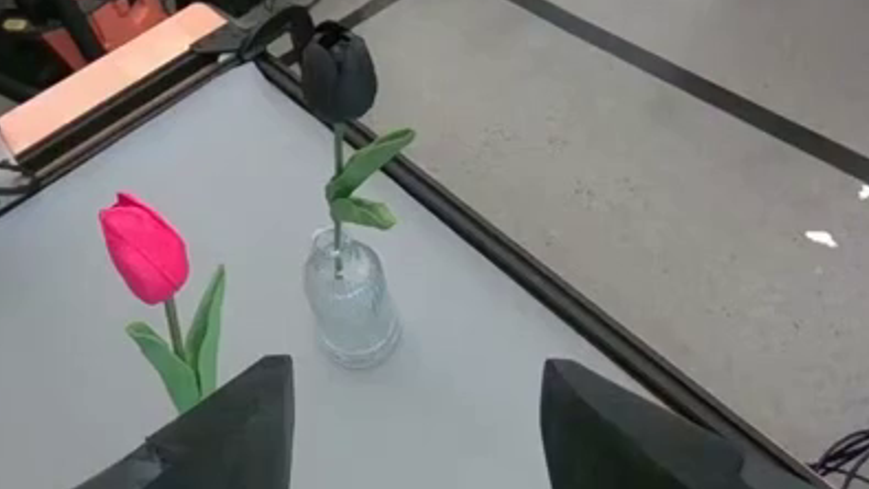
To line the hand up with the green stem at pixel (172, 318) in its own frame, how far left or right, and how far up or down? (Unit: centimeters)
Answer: left 8.9, down 7.5
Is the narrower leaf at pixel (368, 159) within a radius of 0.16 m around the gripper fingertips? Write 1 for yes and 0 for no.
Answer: 0
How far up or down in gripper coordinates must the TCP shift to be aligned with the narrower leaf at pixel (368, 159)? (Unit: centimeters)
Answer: down 2.6
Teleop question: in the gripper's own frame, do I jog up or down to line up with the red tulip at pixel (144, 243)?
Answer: down
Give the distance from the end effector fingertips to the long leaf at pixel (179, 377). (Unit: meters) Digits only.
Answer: 0.216
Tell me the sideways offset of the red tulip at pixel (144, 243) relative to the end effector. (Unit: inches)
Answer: left 3.7
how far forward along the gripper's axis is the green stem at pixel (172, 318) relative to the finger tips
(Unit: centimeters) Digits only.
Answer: 18.1
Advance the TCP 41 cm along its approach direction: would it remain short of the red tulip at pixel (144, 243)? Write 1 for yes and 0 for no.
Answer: 0
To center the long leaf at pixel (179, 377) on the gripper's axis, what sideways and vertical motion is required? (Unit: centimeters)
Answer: left 8.6, down 9.8
